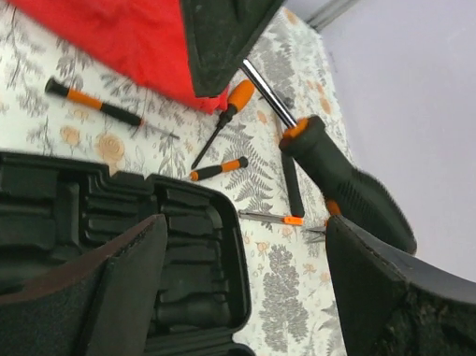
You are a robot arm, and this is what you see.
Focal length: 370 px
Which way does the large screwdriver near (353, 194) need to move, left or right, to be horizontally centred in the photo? left
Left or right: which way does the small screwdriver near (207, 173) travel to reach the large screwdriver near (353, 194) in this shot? right
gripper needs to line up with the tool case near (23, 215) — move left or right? left
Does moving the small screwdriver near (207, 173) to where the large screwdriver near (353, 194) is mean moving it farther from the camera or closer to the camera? closer
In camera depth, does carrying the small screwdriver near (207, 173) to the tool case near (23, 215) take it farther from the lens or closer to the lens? closer
